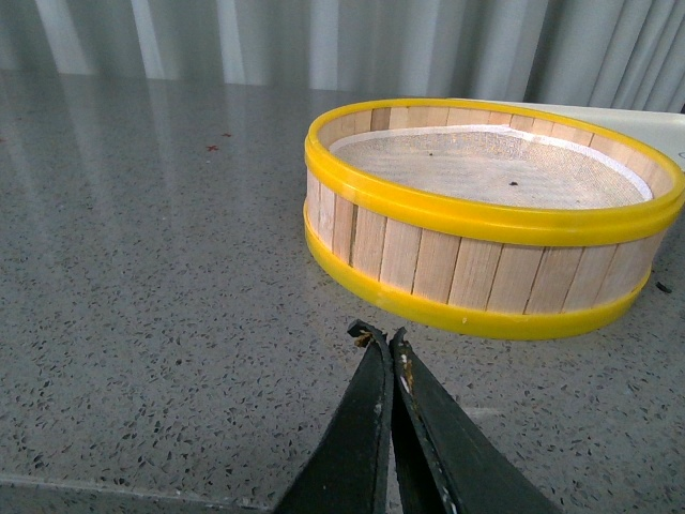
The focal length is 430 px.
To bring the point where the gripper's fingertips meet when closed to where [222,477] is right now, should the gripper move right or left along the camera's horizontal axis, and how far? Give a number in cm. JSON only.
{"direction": "left", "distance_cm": 4.9}

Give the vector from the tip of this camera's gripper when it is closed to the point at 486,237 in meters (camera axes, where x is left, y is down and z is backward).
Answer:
(-0.052, -0.032, -0.077)

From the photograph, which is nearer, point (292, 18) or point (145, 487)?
point (145, 487)

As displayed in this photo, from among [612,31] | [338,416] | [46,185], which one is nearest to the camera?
[338,416]

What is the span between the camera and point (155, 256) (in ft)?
0.839

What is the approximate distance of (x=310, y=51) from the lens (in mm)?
705

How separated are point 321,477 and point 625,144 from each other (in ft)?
1.042

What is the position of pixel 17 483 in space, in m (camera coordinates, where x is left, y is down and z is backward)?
(0.107, 0.072, -0.140)

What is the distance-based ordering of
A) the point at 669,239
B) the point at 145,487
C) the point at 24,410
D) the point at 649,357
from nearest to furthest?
the point at 145,487
the point at 24,410
the point at 649,357
the point at 669,239

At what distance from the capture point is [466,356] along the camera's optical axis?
0.644ft

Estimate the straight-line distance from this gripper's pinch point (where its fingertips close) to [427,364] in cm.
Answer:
9.7

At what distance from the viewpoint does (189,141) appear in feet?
1.464

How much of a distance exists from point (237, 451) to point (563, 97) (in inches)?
30.23

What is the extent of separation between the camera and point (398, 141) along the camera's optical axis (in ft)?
1.175

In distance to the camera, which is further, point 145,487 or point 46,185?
point 46,185

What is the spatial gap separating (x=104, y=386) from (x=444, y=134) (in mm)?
314

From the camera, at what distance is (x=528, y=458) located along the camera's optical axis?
153 millimetres

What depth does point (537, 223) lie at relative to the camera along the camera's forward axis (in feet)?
0.572

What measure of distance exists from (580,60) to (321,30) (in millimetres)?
412

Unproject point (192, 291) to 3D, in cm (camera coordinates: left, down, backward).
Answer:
(8.0, 1.5, -22.7)

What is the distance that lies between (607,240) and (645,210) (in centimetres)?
2.6

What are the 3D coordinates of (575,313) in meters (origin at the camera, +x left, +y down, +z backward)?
(-0.111, 0.024, -0.202)

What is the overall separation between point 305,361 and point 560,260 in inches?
4.69

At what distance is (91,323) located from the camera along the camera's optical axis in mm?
203

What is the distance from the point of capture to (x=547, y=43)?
0.686 metres

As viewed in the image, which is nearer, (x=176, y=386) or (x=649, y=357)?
(x=176, y=386)

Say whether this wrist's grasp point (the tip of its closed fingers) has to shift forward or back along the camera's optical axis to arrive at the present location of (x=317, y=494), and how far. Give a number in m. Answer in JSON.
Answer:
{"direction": "back", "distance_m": 0.044}
